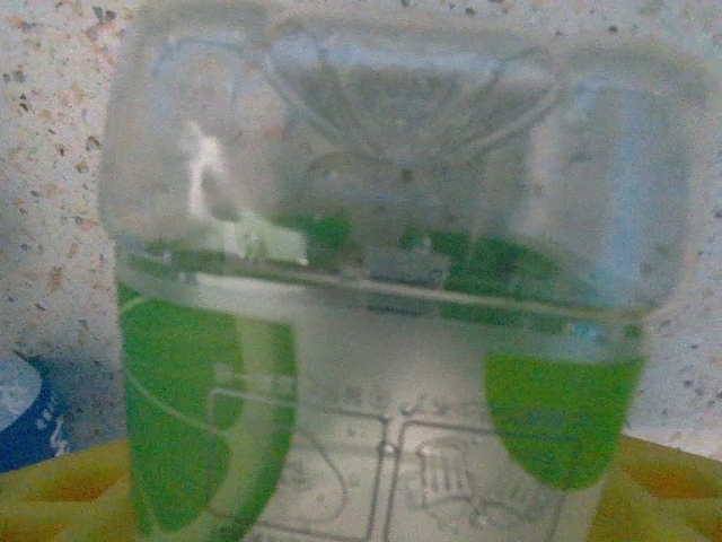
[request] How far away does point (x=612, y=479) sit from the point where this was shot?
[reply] 6.4 cm.
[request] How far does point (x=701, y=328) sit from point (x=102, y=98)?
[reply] 13.1 cm.
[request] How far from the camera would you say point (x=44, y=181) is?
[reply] 9.5 cm.
